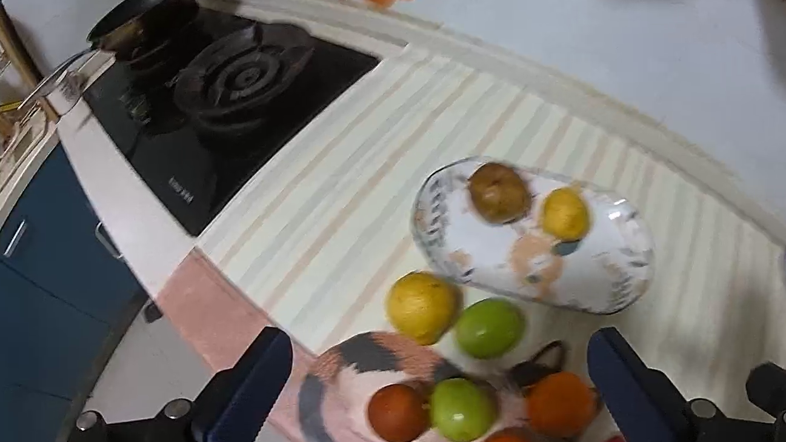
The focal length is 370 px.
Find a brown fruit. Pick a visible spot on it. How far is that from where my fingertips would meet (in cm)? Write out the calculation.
Where the fingertips would meet: at (436, 319), depth ≈ 13.1 cm
Brown fruit: at (498, 191), depth ≈ 37.0 cm
Ahead = object depth - fingertip depth = 37.0 - 13.1 = 23.9 cm
Right of the fingertips ≈ 6.1 cm
Down from the fingertips ≈ -6.5 cm
Total distance = sqrt(ahead^2 + right^2 + down^2) = sqrt(23.9^2 + 6.1^2 + (-6.5)^2) = 25.5 cm
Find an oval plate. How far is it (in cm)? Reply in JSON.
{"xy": [592, 284], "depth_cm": 37.9}
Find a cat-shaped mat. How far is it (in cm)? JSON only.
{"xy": [339, 373], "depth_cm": 33.5}
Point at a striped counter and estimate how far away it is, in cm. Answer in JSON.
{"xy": [647, 174], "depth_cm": 47.0}
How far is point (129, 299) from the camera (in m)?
1.000
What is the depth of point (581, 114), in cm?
51.5
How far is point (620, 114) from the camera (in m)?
0.473
